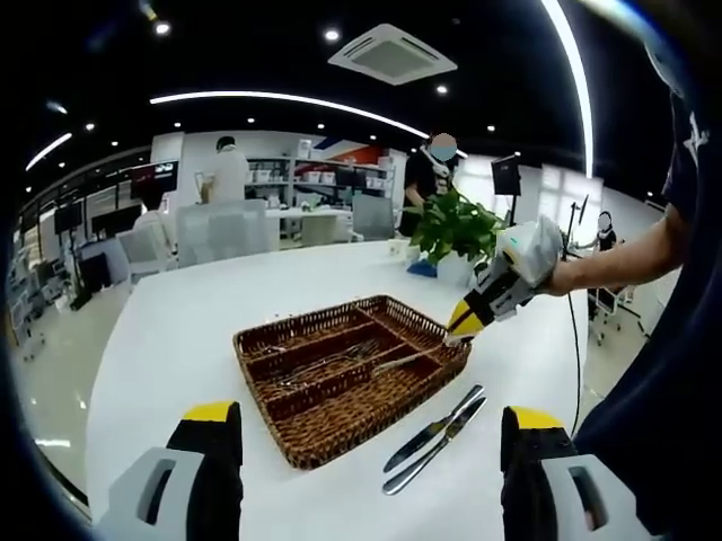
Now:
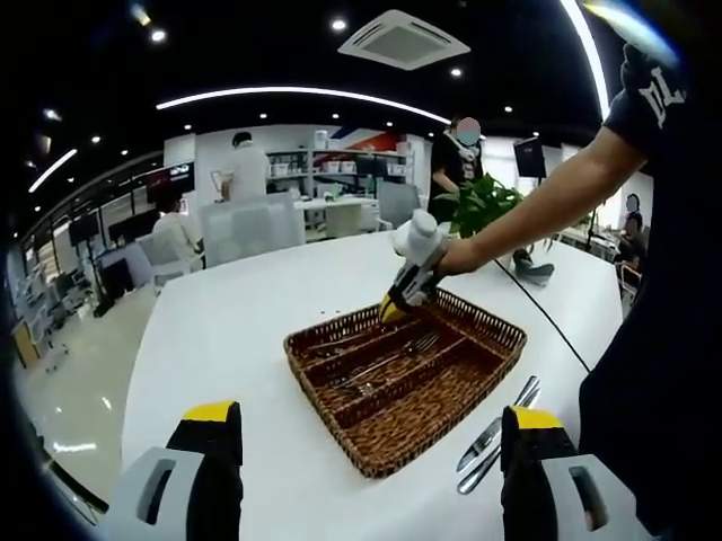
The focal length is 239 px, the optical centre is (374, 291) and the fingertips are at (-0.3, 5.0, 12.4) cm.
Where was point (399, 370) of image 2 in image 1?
[338, 371]
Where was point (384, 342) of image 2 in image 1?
[325, 343]
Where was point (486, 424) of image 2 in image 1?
[420, 428]
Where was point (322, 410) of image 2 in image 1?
[259, 402]
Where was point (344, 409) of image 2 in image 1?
[275, 401]
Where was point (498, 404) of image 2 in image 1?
[436, 409]
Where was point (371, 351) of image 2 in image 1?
[313, 351]
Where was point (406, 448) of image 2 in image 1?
[333, 443]
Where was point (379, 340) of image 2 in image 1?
[320, 341]
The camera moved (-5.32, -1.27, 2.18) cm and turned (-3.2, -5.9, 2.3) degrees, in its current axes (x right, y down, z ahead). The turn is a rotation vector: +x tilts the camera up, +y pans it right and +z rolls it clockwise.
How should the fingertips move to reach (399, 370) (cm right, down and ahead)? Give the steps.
Match in image 1: (338, 371)
Lens distortion: too large to triangulate
Estimated depth ~ 35.4 cm
Right of the camera ~ 3.9 cm
Down from the camera ~ 12.1 cm
Offset = (right, down, depth) - fingertips = (3.9, 12.1, 35.4) - (-0.3, 5.0, 12.4) = (4.2, 7.1, 23.0) cm
If I closed now, would that point be between the fingertips? no
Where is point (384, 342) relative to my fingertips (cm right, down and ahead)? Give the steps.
Match in image 1: (325, 343)
Lens distortion: small
Corrected for the turn = (325, 343) rotated by (3.2, 5.9, -2.3) degrees = (352, 330)
Shift in x = 352 - 384 = -32 px
Pixels from centre = 352 - 374 = -22 px
Depth = (focal length * move right - pixels from centre * move ahead) / shift = (239 * (-5.32) - (-22) * 2.18) / (-32) = (-1271.48 - (-47.96)) / (-32) = -1223.52 / (-32) = 38.2 cm
Right of the camera = (x - centre x) * depth / focal length = (384 - 374) * 38.2 / 239 = 1.6 cm
Down from the camera = (y - centre y) * depth / focal length = (342 - 291) * 38.2 / 239 = 8.2 cm
Offset = (right, down, depth) - fingertips = (1.6, 8.2, 38.2) - (-0.3, 5.0, 12.4) = (1.9, 3.2, 25.8) cm
If I closed now, would that point be between the fingertips? no
